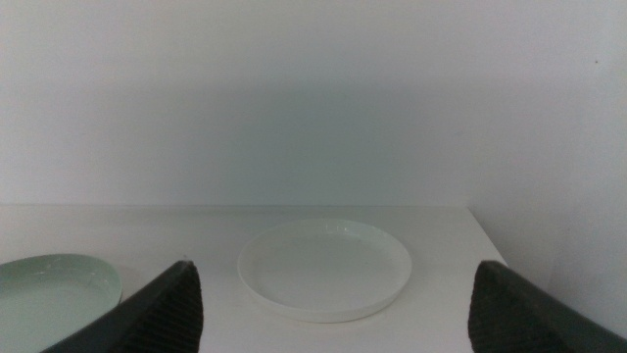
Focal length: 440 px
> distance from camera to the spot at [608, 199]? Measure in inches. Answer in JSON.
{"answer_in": 21.5}
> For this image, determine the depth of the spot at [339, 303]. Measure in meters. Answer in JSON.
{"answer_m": 0.440}
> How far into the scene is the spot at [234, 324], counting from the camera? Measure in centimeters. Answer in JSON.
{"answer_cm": 41.5}
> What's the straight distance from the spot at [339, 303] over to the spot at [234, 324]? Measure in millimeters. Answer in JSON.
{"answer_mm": 104}
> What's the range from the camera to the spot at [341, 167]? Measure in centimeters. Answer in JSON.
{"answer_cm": 63.7}
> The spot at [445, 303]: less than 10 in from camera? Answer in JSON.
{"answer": false}
